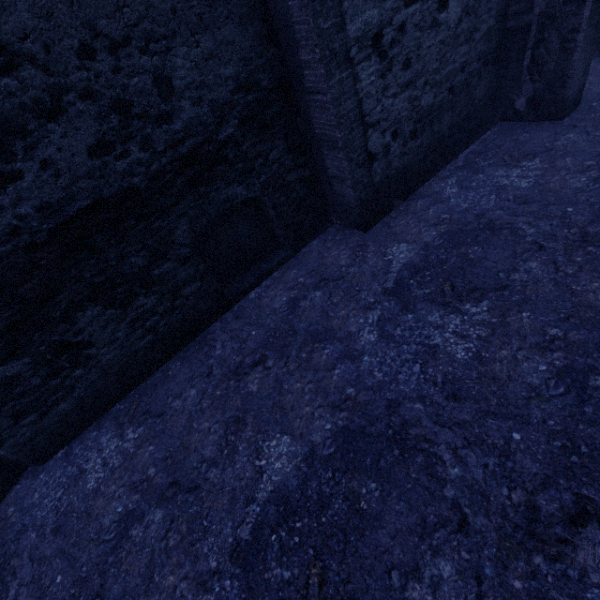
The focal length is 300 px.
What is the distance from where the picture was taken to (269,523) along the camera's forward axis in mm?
2777

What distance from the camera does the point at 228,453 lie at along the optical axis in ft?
11.1

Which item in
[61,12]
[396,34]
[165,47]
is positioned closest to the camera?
[61,12]

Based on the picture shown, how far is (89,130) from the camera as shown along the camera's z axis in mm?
3160

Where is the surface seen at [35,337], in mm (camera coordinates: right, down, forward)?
(-3169, 443, 3590)

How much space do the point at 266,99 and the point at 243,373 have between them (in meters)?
3.80

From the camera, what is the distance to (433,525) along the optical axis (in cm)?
237

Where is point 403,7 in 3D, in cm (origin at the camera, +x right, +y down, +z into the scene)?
(137, -386, 397)

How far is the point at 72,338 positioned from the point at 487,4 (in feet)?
26.1

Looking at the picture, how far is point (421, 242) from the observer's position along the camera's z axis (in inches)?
183

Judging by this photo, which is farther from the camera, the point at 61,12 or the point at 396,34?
the point at 396,34

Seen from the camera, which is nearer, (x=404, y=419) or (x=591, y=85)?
(x=404, y=419)

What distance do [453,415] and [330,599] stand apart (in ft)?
5.88

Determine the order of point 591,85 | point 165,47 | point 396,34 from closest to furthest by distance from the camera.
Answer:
point 165,47, point 396,34, point 591,85

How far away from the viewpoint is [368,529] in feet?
8.18

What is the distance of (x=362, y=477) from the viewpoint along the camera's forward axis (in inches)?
109

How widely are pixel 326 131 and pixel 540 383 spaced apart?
13.3 feet

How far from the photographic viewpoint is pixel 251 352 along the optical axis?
4332 mm

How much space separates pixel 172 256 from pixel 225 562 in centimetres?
352

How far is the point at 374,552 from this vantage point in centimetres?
238

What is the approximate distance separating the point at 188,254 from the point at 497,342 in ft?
13.2

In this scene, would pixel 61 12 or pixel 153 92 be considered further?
pixel 153 92

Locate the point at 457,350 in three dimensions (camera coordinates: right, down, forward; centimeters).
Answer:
(172, 55, 327)
